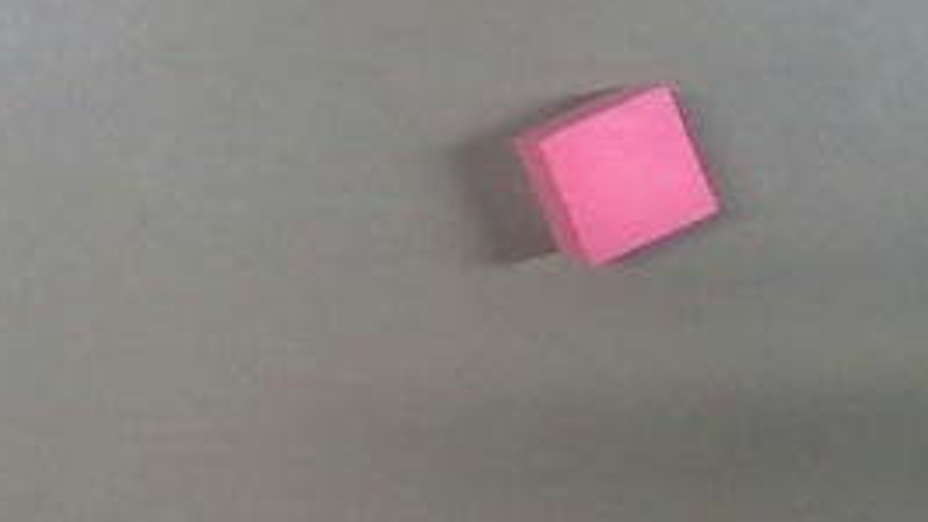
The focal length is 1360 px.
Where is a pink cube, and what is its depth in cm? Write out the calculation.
Position in the image: (614, 166)
Edges: (544, 205), (692, 141)
Span in pixels = sqrt((692 - 544)**2 + (205 - 141)**2) = 161 px
True span ~ 6.7 cm
Depth = focal length * true span / span in pixels = 1360 * 6.7 / 161 = 56.6 cm
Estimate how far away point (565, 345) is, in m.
0.64
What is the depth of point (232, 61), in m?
0.63
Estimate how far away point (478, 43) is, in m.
0.63
